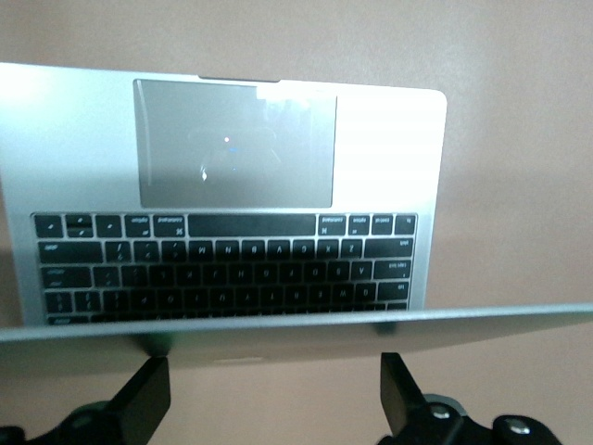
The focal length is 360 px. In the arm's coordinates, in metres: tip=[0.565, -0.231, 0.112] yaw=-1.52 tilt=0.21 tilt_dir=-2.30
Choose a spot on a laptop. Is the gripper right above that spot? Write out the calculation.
Laptop: at (170, 197)
Going straight down, the gripper lands at: (262, 274)
Gap right in the image ≈ -0.062 m
Gap up in the image ≈ 0.062 m
Image right, in the arm's axes = (cos(yaw), sin(yaw)) = (cos(-1.52), sin(-1.52)) = (0.051, -0.999)
Image up, in the arm's axes = (-sin(yaw), cos(yaw)) = (0.999, 0.051)
Move = gap right × image right + gap up × image up = -0.062 × (0.051, -0.999) + 0.062 × (0.999, 0.051) = (0.059, 0.065) m
Target = tip + move = (0.565, -0.231) + (0.059, 0.065) = (0.624, -0.166) m
Length of the move = √(0.059² + 0.065²) = 0.088 m
Lined up (within 0.02 m)? 0.088 ≥ 0.02, so no
